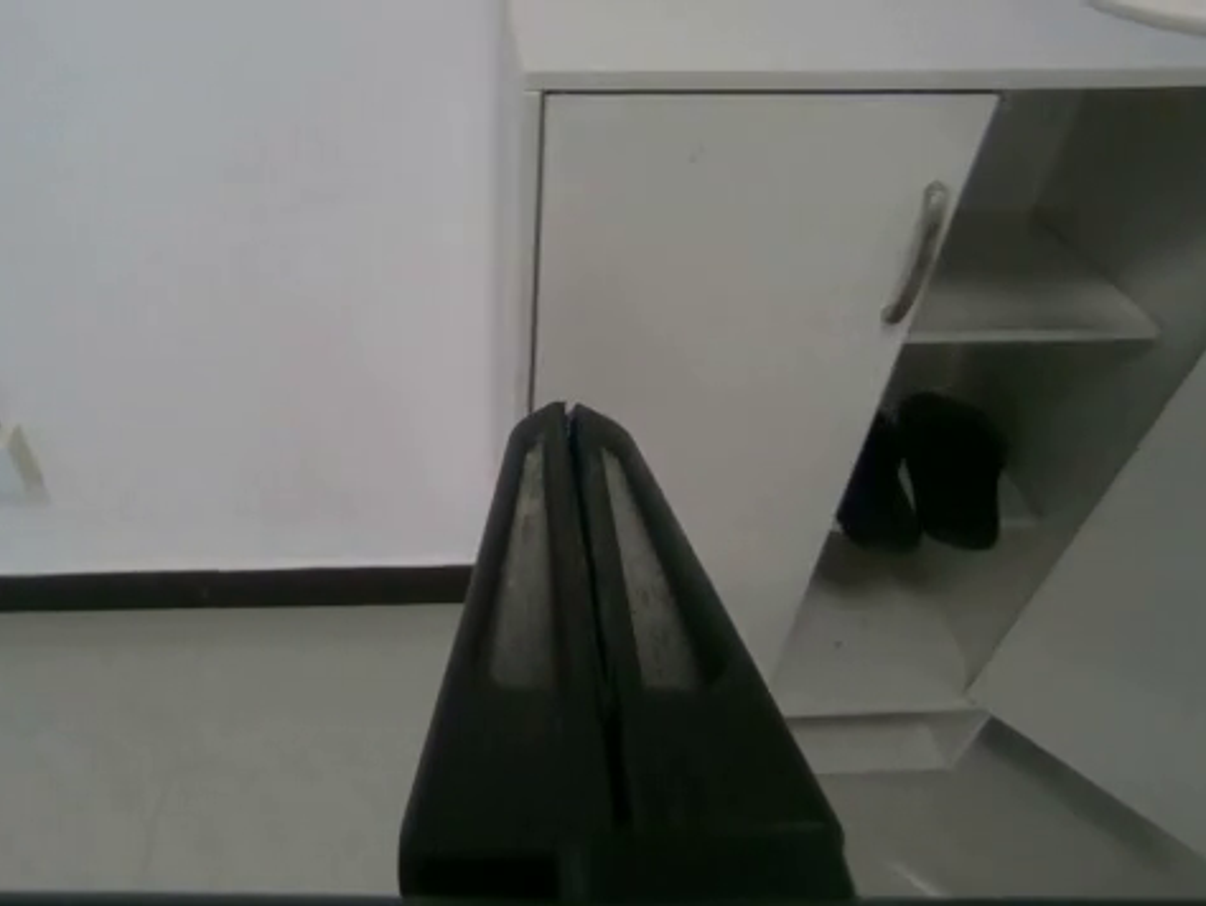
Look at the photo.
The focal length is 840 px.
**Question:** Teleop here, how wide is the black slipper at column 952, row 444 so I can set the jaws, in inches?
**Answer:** ~3.3 in.

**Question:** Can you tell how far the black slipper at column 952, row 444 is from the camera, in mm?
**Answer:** ~818 mm.

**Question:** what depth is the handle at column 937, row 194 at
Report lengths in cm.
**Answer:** ~47.0 cm.

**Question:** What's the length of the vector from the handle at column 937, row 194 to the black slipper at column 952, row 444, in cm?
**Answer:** ~42.1 cm.

